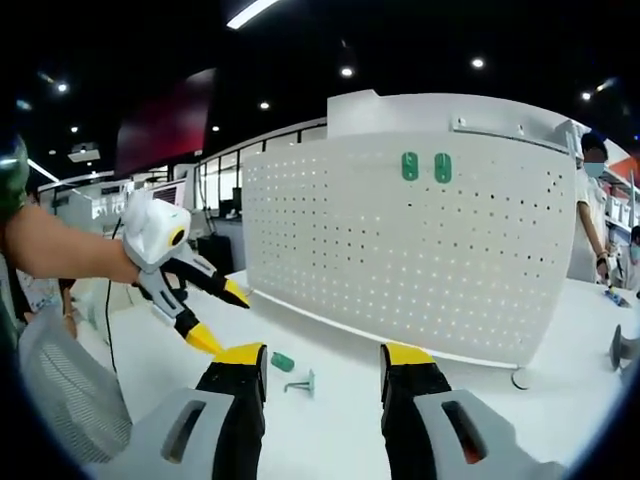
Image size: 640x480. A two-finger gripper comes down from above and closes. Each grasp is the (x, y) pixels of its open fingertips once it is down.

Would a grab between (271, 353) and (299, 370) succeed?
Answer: Yes

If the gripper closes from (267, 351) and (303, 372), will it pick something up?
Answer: Yes

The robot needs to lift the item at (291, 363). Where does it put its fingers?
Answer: [[267, 354], [302, 371]]

